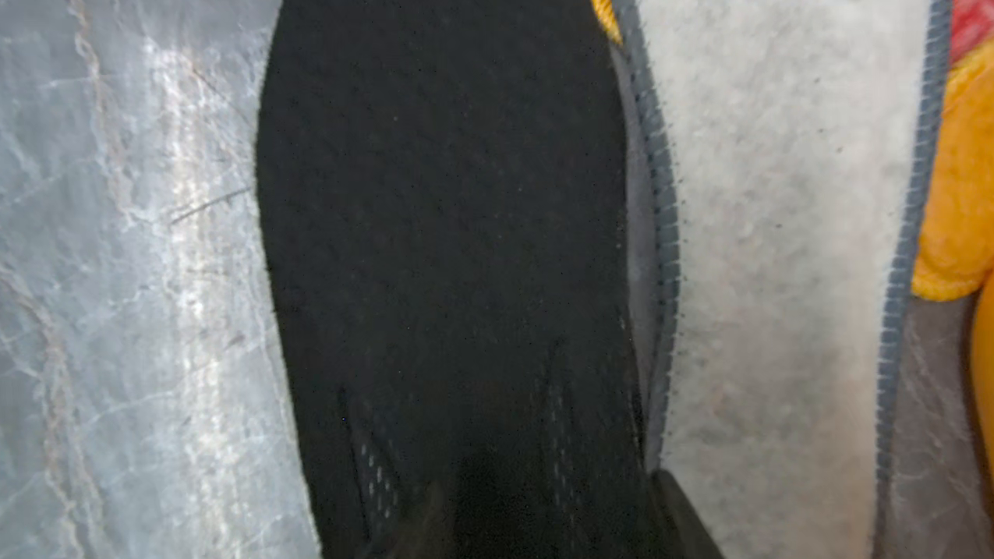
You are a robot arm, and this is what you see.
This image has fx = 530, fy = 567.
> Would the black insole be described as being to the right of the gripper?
No
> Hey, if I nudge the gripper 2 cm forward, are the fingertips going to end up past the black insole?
No
